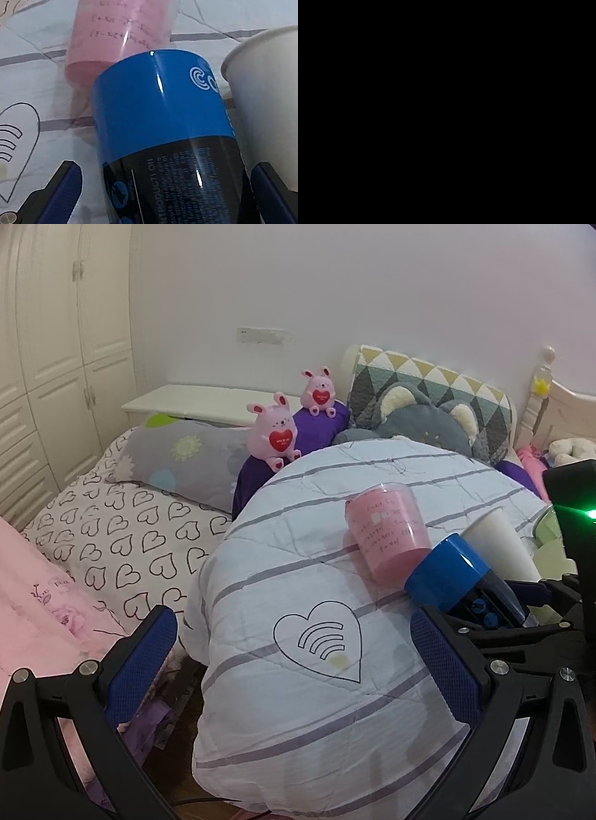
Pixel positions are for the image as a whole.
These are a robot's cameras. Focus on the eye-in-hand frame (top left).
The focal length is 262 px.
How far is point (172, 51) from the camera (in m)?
0.113
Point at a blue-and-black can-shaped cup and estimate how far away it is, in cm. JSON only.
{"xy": [169, 172], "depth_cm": 8.8}
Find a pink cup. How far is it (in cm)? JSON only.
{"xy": [123, 24], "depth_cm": 13.4}
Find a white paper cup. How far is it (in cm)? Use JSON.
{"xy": [292, 113], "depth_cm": 10.7}
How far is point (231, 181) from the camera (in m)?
0.091
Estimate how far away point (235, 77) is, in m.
0.129
